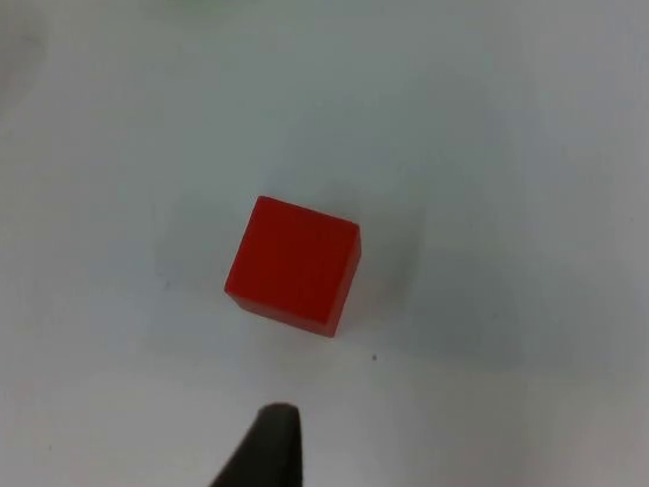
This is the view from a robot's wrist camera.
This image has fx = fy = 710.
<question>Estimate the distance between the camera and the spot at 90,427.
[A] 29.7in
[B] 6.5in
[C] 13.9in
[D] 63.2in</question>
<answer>[C] 13.9in</answer>
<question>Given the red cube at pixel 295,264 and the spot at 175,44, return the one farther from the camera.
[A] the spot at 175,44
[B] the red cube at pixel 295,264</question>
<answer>[A] the spot at 175,44</answer>
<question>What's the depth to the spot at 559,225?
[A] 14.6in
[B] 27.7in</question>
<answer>[A] 14.6in</answer>
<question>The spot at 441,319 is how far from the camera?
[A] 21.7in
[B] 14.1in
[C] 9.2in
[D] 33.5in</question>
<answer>[B] 14.1in</answer>
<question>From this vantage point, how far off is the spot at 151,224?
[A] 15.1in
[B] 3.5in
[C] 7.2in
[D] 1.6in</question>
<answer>[A] 15.1in</answer>
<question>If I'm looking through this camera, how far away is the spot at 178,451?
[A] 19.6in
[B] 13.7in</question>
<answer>[B] 13.7in</answer>
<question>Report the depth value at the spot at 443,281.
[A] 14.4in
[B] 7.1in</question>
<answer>[A] 14.4in</answer>
